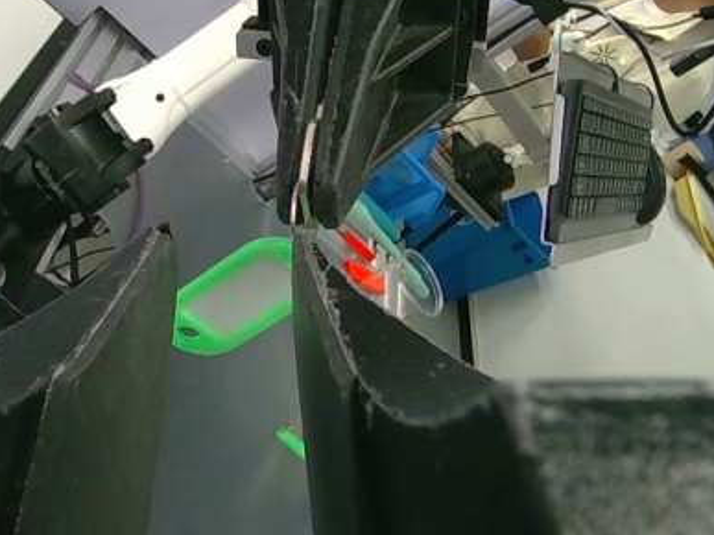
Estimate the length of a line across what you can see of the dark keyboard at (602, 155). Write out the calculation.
True span ≈ 14.4 cm
Opposite edges: (594, 235), (609, 89)
Span in pixels = sqrt((609 - 594)^2 + (235 - 89)^2) = 147 px
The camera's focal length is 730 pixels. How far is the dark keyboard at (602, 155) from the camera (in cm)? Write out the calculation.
Depth = focal length * true span / span in pixels = 730 * 14.4 / 147 = 71.5 cm
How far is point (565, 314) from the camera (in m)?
2.635
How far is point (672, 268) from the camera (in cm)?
246.6
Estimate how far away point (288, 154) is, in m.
0.166
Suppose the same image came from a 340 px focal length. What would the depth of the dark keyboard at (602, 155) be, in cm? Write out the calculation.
Depth = focal length * true span / span in pixels = 340 * 14.4 / 147 = 33.3 cm
